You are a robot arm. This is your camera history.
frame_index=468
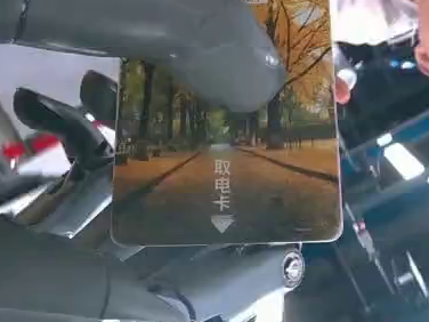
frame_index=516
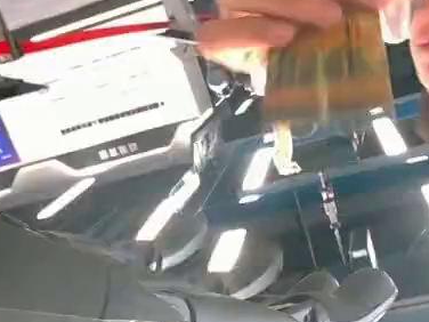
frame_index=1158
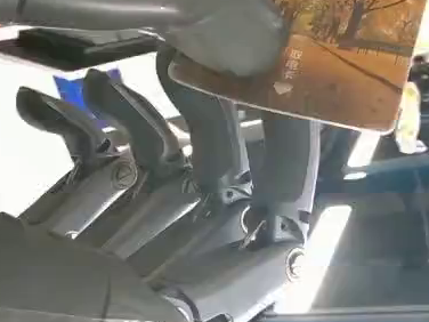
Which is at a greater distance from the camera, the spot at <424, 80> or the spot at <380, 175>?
the spot at <380, 175>
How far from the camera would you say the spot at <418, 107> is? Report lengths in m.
1.92 meters
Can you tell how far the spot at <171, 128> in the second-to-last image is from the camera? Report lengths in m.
7.59 meters
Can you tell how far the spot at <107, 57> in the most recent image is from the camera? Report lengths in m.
1.26 meters
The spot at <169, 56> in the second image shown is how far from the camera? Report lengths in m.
7.32 meters
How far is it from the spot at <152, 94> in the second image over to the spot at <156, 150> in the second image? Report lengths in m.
0.85 meters
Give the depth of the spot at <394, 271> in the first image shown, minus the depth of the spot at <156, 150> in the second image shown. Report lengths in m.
-5.51 meters
